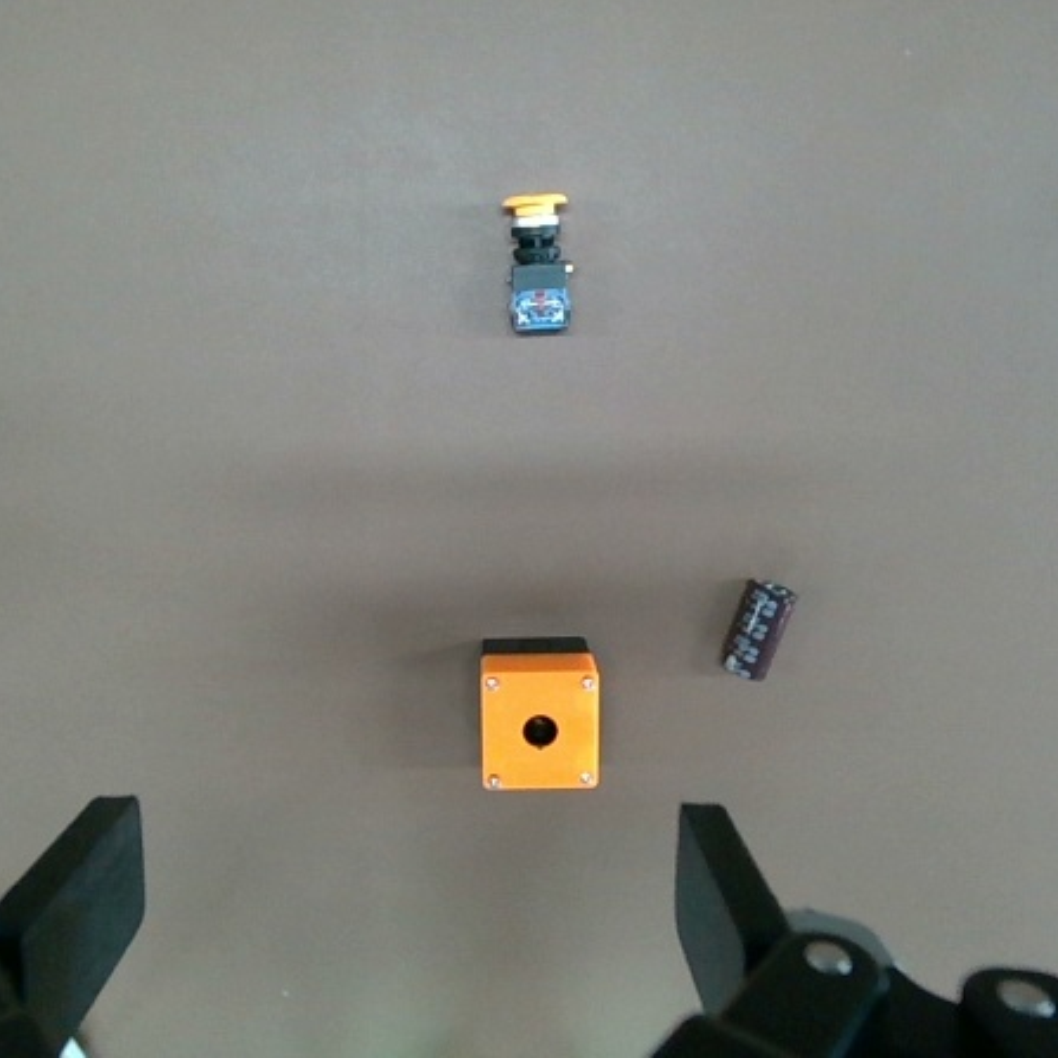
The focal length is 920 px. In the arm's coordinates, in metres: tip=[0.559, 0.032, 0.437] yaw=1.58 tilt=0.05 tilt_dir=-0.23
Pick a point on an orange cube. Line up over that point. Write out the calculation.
Orange cube: at (536, 715)
Where the gripper would land: (463, 476)
Gap right in the picture: about 0.043 m
Gap up in the picture: about -0.141 m
Picture right, in the arm's axes = (cos(yaw), sin(yaw)) = (cos(1.58), sin(1.58)) = (-0.009, 1.000)
Picture up, in the arm's axes = (-sin(yaw), cos(yaw)) = (-1.000, -0.009)
Move = gap right * picture right + gap up * picture up = 0.043 * (-0.009, 1.000) + (-0.141) * (-1.000, -0.009) = (0.141, 0.044) m
Target = tip + move = (0.559, 0.032) + (0.141, 0.044) = (0.700, 0.076) m
Distance to move = sqrt(0.141^2 + 0.044^2) = 0.148 m
Lined up already (within 0.02 m)? 0.148 >= 0.02, so no
